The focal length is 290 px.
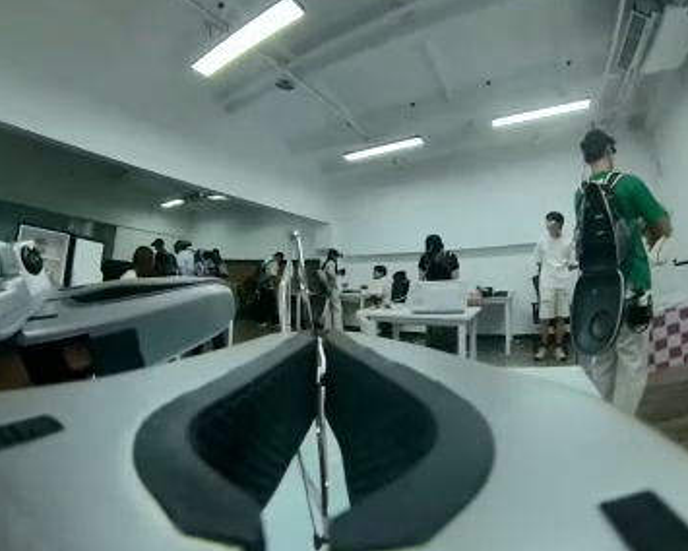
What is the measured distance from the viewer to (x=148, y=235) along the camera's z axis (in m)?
4.752

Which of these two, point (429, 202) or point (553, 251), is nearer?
point (553, 251)

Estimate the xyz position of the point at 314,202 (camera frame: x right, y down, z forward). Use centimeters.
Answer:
(-51.5, -127.9, 507.5)

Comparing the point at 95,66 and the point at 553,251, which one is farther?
the point at 553,251

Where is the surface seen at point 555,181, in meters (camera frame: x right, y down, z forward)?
(2.986, -1.132, 3.497)

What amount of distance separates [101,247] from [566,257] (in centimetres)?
448.7

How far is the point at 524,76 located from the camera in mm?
2748

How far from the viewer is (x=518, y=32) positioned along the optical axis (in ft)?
6.849

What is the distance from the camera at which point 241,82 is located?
10.000ft

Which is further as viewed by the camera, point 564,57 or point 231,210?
point 231,210

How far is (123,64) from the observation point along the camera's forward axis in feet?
6.987

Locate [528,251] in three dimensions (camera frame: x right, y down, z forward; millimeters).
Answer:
(2586, -224, 3829)

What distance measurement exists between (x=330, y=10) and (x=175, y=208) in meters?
4.567

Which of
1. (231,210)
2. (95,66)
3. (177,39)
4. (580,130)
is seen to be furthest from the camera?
(231,210)

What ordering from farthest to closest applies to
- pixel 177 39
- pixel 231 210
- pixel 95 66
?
pixel 231 210 > pixel 177 39 > pixel 95 66

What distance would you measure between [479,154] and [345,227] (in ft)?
8.576

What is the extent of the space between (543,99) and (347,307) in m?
4.216

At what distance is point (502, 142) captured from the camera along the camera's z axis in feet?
12.367

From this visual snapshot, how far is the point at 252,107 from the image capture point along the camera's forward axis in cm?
357.3

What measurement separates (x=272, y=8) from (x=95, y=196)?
464.2cm

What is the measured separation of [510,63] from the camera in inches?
100.77

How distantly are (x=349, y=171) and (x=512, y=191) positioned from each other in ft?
9.372

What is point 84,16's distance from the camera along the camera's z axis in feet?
5.183
